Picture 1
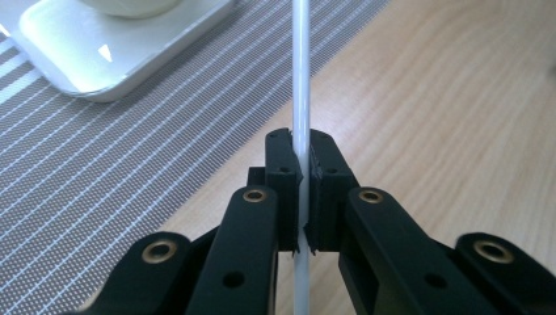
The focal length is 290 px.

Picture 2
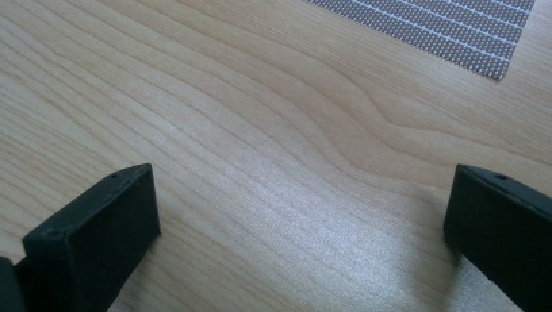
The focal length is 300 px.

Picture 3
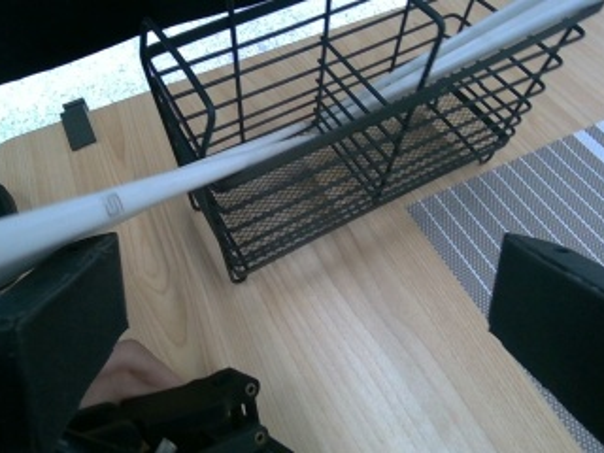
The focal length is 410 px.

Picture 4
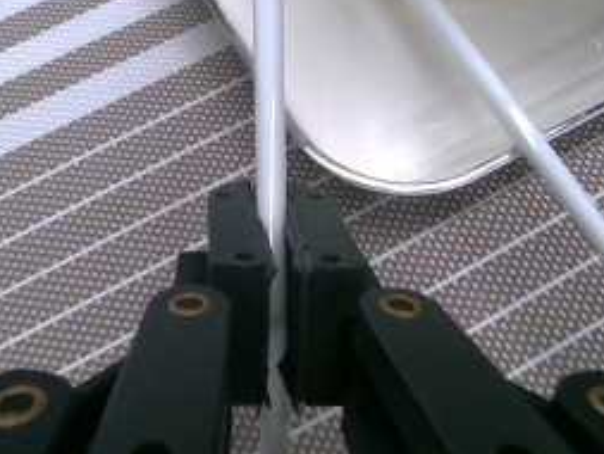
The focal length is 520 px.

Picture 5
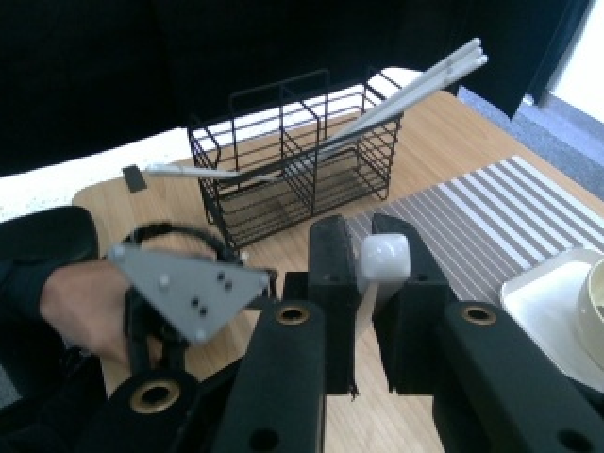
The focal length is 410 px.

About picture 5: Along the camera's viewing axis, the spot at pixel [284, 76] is 146 centimetres out.
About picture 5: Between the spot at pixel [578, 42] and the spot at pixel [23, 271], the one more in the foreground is the spot at pixel [23, 271].
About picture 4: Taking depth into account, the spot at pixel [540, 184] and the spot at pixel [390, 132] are 4 centimetres apart.
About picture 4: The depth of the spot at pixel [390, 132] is 14 centimetres.
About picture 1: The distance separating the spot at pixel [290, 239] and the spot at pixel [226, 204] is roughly 8 centimetres.
